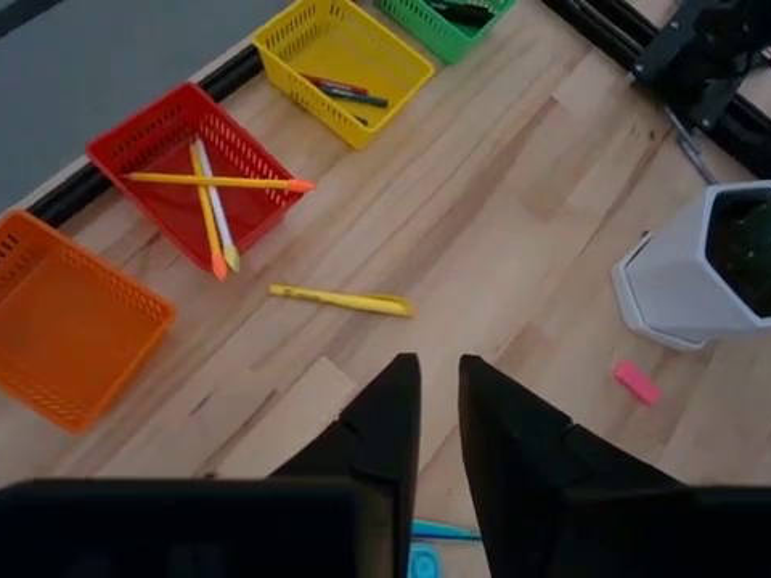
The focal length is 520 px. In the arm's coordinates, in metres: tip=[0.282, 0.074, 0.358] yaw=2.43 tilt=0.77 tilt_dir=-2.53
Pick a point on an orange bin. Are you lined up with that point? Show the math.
Orange bin: pixel (31, 312)
Where the gripper would land if it went straight down: (311, 476)
Gap right in the image ≈ -0.241 m
Gap up in the image ≈ 0.125 m
Image right, in the arm's axes = (cos(yaw), sin(yaw)) = (cos(2.43), sin(2.43)) = (-0.757, 0.653)
Image up, in the arm's axes = (-sin(yaw), cos(yaw)) = (-0.653, -0.757)
Move = gap right × image right + gap up × image up = -0.241 × (-0.757, 0.653) + 0.125 × (-0.653, -0.757) = (0.101, -0.252) m
Target = tip + move = (0.282, 0.074) + (0.101, -0.252) = (0.383, -0.178) m
Distance to move = √(0.101² + (-0.252)²) = 0.271 m
Lined up (within 0.02 m)? 0.271 ≥ 0.02, so no
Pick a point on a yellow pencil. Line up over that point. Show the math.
Yellow pencil: pixel (294, 185)
Where the gripper would land if it went straight down: (311, 476)
Gap right in the image ≈ -0.035 m
Gap up in the image ≈ 0.232 m
Image right, in the arm's axes = (cos(yaw), sin(yaw)) = (cos(2.43), sin(2.43)) = (-0.757, 0.653)
Image up, in the arm's axes = (-sin(yaw), cos(yaw)) = (-0.653, -0.757)
Move = gap right × image right + gap up × image up = -0.035 × (-0.757, 0.653) + 0.232 × (-0.653, -0.757) = (-0.125, -0.198) m
Target = tip + move = (0.282, 0.074) + (-0.125, -0.198) = (0.157, -0.124) m
Distance to move = √((-0.125)² + (-0.198)²) = 0.234 m
Lined up before moving (within 0.02 m)? 0.234 ≥ 0.02, so no
